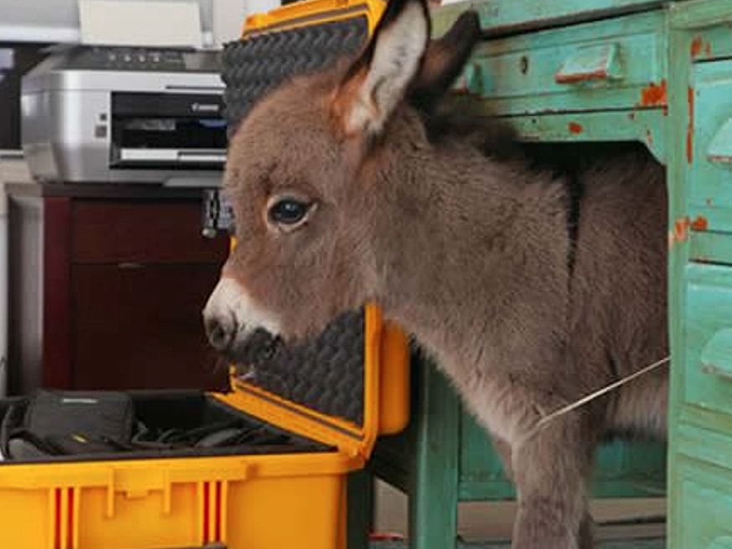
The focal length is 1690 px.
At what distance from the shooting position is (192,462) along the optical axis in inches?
82.9

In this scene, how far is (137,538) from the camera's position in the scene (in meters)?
2.10

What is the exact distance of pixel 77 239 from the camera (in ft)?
11.6

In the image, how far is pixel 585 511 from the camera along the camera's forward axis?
1852 mm

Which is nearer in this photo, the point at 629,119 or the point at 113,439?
the point at 629,119

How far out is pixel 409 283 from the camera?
1878 millimetres

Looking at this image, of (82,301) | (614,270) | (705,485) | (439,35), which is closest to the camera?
(705,485)

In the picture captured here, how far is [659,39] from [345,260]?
0.43 m

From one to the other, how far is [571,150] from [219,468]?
1.93ft

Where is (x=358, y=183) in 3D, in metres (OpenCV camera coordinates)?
(-0.01, -0.10, 1.85)

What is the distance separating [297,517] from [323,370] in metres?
0.26

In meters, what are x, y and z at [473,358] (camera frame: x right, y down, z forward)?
(0.12, 0.09, 1.87)

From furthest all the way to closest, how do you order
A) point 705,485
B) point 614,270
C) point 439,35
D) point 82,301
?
1. point 82,301
2. point 439,35
3. point 614,270
4. point 705,485

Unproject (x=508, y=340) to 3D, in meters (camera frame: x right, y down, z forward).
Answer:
(0.16, 0.07, 1.84)

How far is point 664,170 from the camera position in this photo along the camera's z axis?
6.11 feet

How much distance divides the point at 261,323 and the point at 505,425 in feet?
0.96

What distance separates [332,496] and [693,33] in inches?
34.8

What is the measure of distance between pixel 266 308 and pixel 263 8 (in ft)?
7.69

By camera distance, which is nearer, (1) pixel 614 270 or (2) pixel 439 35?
(1) pixel 614 270

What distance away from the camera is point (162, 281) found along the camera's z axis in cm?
359

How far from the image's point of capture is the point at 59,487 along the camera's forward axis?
2.05 meters

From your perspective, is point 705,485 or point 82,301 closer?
point 705,485

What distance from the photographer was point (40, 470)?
2.04 meters
